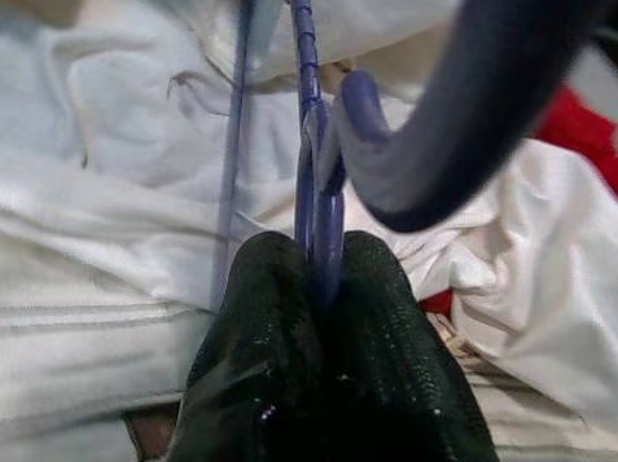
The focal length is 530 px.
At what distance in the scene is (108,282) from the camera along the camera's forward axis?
0.171 m

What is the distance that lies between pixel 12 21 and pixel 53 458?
140 mm

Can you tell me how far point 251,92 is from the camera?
195mm

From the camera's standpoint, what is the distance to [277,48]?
191 millimetres

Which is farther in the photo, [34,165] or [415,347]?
[34,165]

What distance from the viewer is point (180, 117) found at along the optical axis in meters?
0.179

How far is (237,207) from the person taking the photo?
182 millimetres

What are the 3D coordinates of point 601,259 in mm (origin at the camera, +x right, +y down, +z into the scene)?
(105, 10, 200)

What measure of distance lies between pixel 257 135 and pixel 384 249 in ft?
0.378

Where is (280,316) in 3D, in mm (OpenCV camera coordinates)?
(-4, 11, 68)

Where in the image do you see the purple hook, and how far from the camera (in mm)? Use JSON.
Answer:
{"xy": [478, 67], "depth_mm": 47}

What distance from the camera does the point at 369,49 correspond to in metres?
0.227

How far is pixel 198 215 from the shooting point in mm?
177

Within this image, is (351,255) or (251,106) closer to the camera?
(351,255)

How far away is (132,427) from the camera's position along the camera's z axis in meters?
0.158

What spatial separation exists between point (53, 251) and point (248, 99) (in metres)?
0.086

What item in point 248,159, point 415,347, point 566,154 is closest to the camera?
point 415,347

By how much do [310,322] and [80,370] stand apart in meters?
0.116
